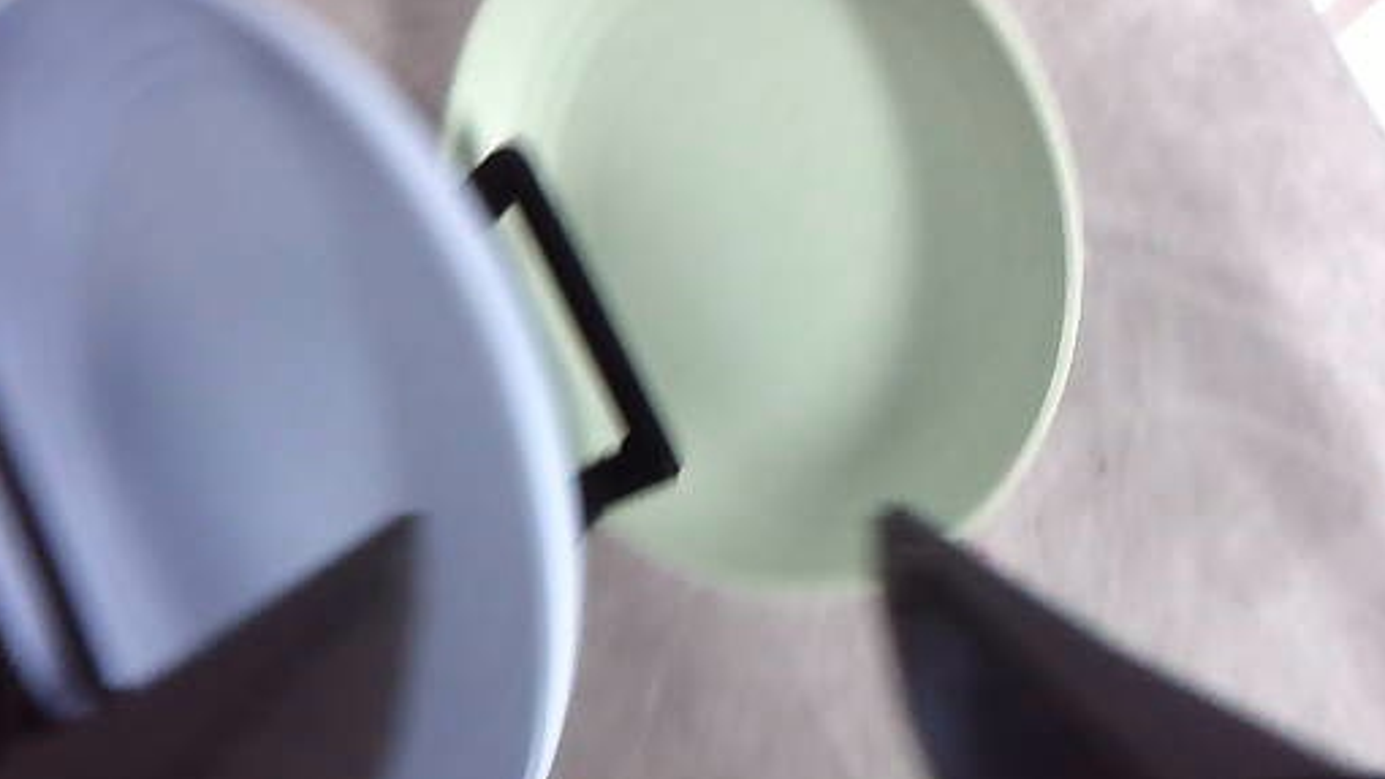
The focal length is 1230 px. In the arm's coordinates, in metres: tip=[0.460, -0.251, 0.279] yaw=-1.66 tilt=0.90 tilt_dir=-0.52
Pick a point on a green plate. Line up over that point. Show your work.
Green plate: at (788, 123)
Where the gripper would land: (207, 776)
Offset right in the picture ≈ 0.107 m
Offset up in the picture ≈ 0.159 m
Picture right, in the arm's axes = (cos(yaw), sin(yaw)) = (cos(-1.66), sin(-1.66)) = (-0.089, -0.996)
Picture up, in the arm's axes = (-sin(yaw), cos(yaw)) = (0.996, -0.089)
Move = offset right × picture right + offset up × picture up = 0.107 × (-0.089, -0.996) + 0.159 × (0.996, -0.089) = (0.149, -0.121) m
Target = tip + move = (0.460, -0.251) + (0.149, -0.121) = (0.609, -0.372) m
Length of the move = √(0.149² + (-0.121)²) = 0.192 m
Lined up to begin with (within 0.02 m)? 0.192 ≥ 0.02, so no
